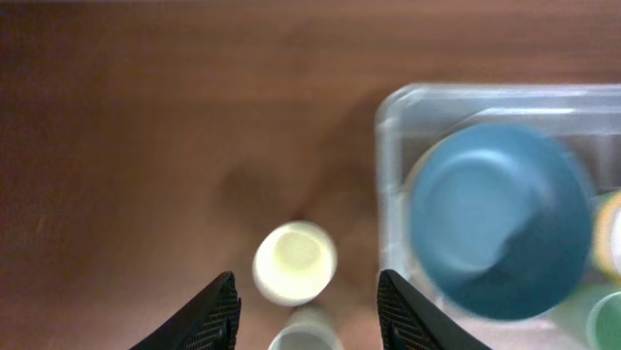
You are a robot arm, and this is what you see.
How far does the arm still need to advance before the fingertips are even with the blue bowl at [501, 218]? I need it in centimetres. 23.9
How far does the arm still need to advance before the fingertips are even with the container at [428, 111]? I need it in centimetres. 25.4
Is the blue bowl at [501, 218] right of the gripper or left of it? right
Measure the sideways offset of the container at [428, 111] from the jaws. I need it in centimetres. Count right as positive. +12.2
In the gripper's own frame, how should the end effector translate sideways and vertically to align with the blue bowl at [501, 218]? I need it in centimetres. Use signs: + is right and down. (+22.3, +13.5)
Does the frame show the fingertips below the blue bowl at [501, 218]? yes
